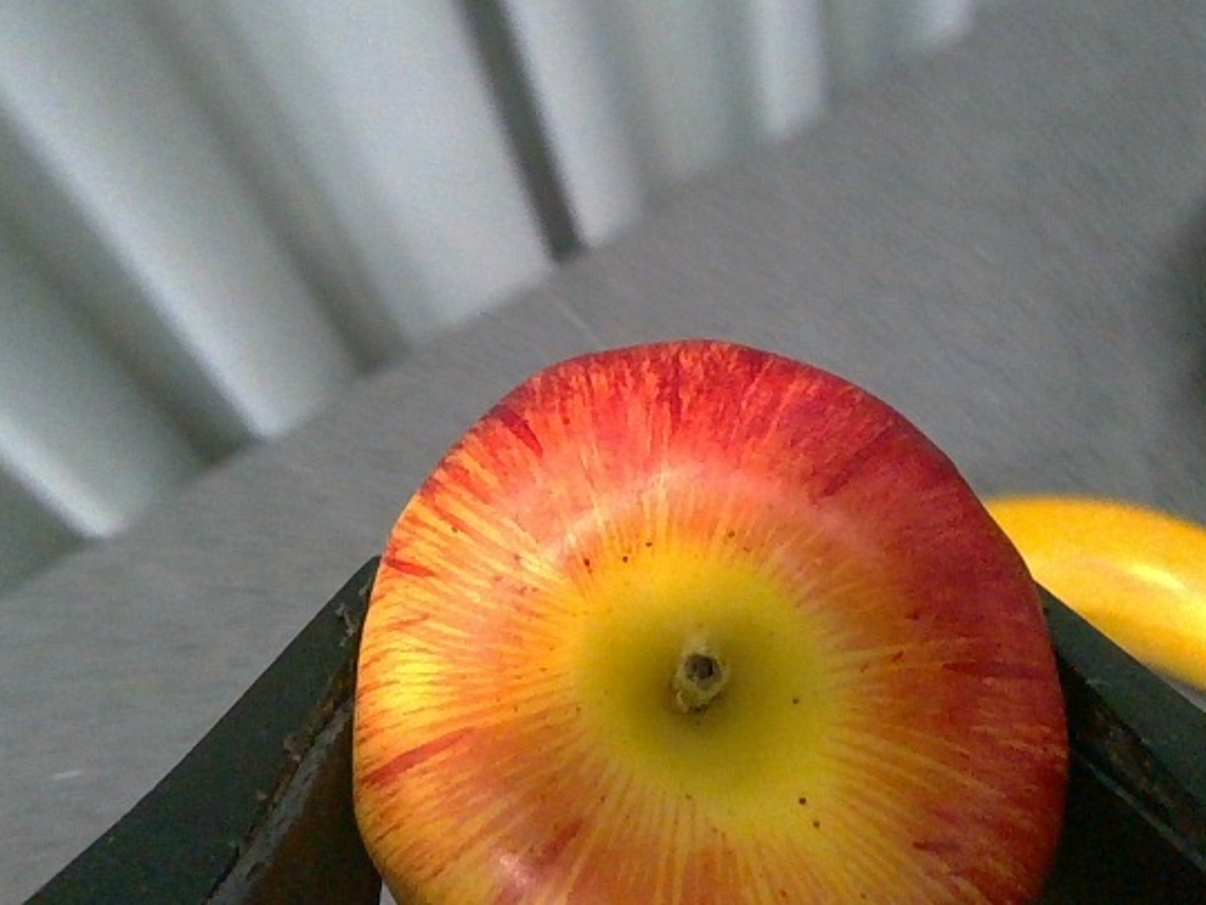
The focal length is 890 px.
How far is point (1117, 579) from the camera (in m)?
0.214
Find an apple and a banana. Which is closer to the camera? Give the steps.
Apple: pixel (706, 642), depth ≈ 7.2 cm
Banana: pixel (1202, 608), depth ≈ 20.8 cm
Depths: 7.2 < 20.8
Closer: apple
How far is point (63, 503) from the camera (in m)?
0.372
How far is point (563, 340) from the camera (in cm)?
37.1
